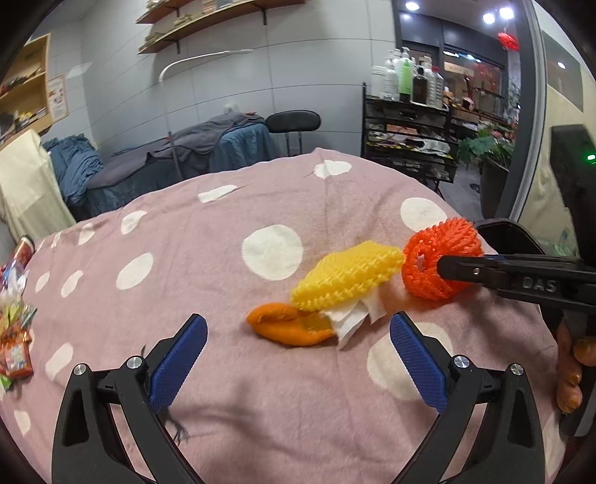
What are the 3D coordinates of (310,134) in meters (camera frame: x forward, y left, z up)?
(1.271, -0.070, 0.706)

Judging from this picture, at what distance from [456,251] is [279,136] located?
4.337ft

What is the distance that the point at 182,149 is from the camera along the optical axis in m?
0.761

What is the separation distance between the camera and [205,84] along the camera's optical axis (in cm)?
116.1

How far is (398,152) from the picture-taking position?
25.76 inches

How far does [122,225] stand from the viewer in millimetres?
370

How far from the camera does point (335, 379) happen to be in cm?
14.2

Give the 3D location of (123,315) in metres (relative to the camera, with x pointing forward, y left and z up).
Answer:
(0.196, 0.199, -0.074)

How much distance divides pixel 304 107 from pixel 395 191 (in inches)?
45.94

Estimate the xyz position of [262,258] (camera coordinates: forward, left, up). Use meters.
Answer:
(0.249, 0.040, -0.009)

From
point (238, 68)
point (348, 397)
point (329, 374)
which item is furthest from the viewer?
point (238, 68)

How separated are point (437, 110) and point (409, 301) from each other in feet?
2.715

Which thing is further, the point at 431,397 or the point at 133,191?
the point at 133,191

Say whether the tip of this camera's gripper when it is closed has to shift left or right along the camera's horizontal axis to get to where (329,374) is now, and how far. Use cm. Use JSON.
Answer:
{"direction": "right", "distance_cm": 2.2}

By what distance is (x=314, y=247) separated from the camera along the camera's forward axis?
264 mm

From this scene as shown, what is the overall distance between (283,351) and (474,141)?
90.09 inches

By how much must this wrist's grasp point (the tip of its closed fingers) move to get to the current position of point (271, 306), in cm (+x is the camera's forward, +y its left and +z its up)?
(4.7, 2.1, -1.0)

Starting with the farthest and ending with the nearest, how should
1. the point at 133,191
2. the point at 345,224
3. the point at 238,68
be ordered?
the point at 238,68
the point at 133,191
the point at 345,224

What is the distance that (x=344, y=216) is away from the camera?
0.919ft

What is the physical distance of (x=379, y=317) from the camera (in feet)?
0.598

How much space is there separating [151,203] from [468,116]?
4594 mm

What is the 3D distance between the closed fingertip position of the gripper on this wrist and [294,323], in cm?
5.9

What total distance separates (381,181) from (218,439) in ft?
1.155

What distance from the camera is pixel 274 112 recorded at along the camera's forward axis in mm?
1228

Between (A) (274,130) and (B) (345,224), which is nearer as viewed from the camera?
(B) (345,224)

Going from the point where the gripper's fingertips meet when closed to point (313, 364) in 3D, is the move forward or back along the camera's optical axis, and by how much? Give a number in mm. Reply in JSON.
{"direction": "forward", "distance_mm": 27}

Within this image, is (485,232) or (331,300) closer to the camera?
(331,300)
